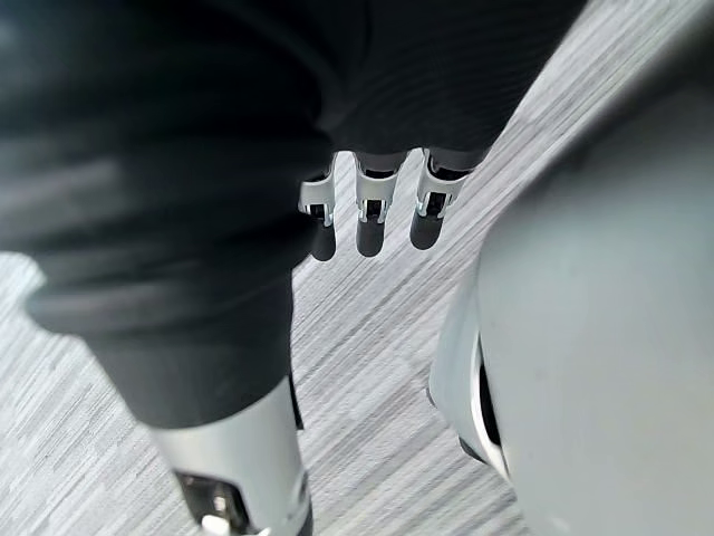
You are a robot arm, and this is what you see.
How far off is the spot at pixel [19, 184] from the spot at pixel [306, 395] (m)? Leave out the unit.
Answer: 0.639
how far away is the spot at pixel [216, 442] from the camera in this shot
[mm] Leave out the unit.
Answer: 68
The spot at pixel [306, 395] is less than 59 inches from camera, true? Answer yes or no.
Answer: Yes
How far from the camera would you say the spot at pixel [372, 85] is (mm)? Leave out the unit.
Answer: 73
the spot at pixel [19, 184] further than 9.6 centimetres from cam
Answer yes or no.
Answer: No
